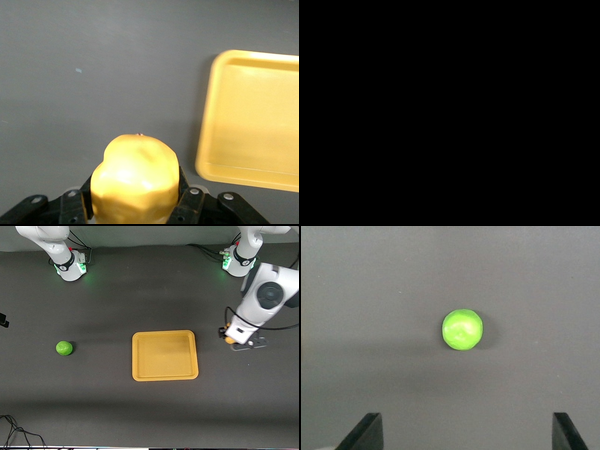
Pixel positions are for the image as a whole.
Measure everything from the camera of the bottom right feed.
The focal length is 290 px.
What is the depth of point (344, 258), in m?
0.571
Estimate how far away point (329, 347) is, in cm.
60.9
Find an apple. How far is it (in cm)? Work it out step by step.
Location: (463, 330)
Edge pixels: (441, 329), (483, 329)
Apparent size = 483 - 441 = 42 px
Real size ≈ 7.7 cm
Depth = focal length · real size / apparent size = 290 · 7.7 / 42 = 53.2 cm
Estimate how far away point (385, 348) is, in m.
0.608
